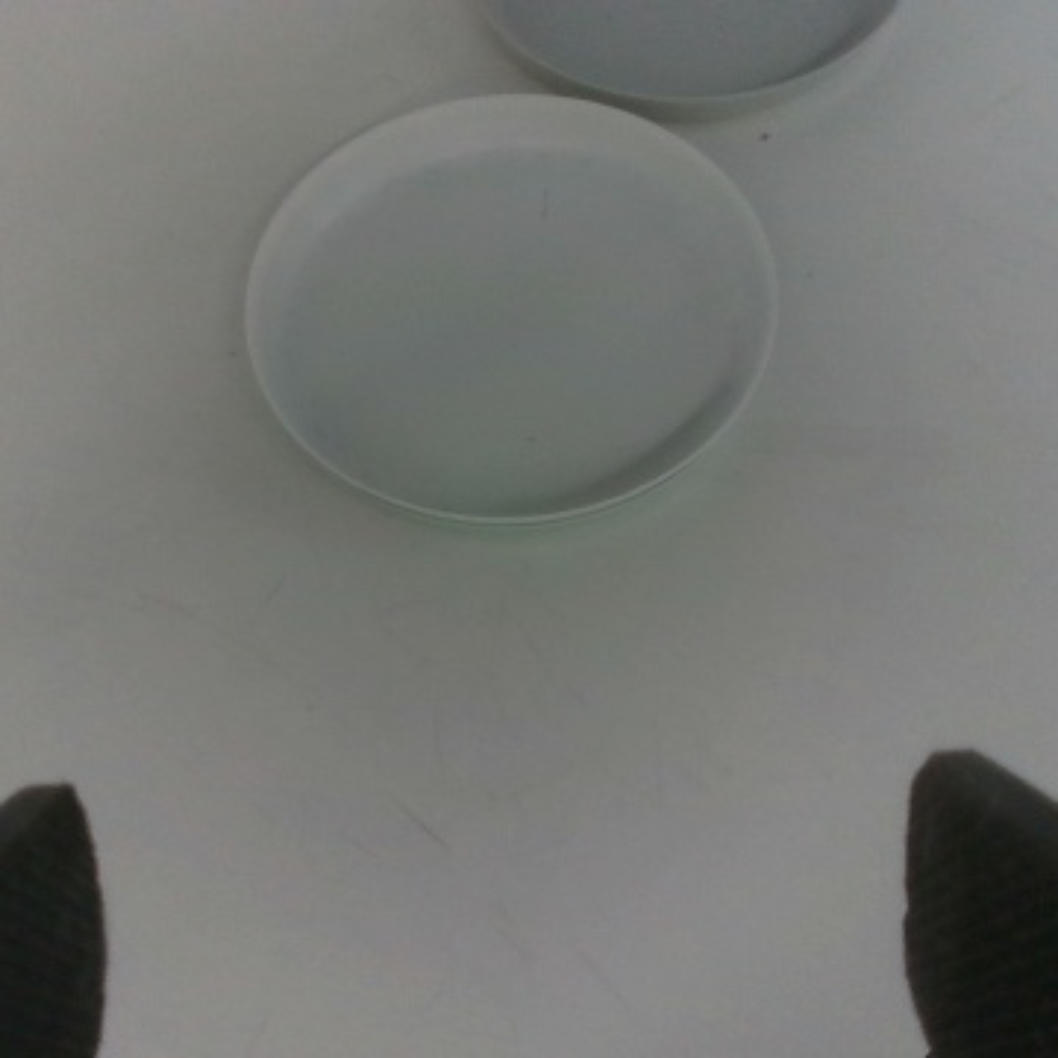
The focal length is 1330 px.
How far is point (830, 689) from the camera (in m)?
0.430
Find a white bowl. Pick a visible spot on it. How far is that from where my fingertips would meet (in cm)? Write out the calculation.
Where the fingertips would meet: at (513, 876), depth ≈ 11.9 cm
White bowl: at (512, 280), depth ≈ 50.8 cm
Ahead = object depth − fingertip depth = 50.8 − 11.9 = 38.9 cm
Right of the fingertips ≈ 1.3 cm
Down from the fingertips ≈ -12.6 cm
Distance = √(ahead² + right² + down²) = √(38.9² + 1.3² + (-12.6)²) = 40.9 cm
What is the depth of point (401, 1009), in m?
0.389
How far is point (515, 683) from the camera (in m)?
0.437
